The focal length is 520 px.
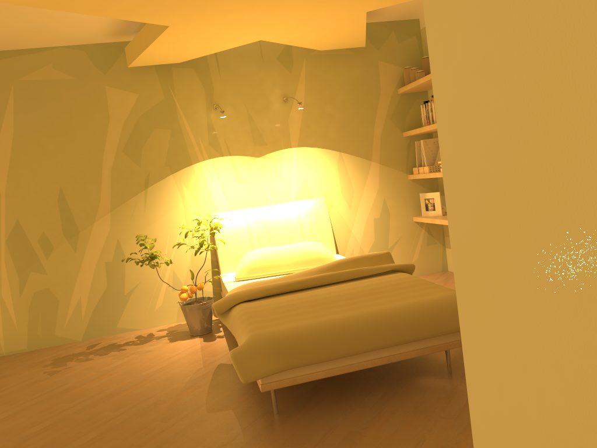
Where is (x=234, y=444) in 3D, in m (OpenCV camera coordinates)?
(-0.27, 0.95, 2.22)

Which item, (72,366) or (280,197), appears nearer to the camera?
(72,366)

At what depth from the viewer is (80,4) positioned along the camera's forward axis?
2.74m

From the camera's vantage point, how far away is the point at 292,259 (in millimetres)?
3935

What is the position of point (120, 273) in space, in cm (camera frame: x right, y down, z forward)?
(-149, 41, 435)

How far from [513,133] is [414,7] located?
4.26 metres

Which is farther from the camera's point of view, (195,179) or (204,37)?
(195,179)

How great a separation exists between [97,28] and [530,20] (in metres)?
3.94

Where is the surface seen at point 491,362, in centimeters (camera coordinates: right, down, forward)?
(28, 20, 76)

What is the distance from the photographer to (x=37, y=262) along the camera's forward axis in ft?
13.8

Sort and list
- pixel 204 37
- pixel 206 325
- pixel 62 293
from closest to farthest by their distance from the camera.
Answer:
pixel 204 37
pixel 206 325
pixel 62 293

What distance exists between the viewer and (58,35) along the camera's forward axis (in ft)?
12.8

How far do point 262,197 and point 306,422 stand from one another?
2.54 metres

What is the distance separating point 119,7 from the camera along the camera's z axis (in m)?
2.85

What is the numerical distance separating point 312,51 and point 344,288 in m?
2.52

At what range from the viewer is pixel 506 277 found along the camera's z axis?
69 centimetres

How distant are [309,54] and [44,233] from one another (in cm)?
271

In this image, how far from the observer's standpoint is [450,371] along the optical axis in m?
2.64

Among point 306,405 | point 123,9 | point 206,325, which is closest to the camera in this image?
point 306,405

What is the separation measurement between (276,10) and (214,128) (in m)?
1.42

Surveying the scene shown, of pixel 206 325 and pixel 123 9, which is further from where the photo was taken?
pixel 206 325

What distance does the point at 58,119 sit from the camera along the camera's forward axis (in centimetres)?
418

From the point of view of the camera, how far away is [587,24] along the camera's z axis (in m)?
0.50
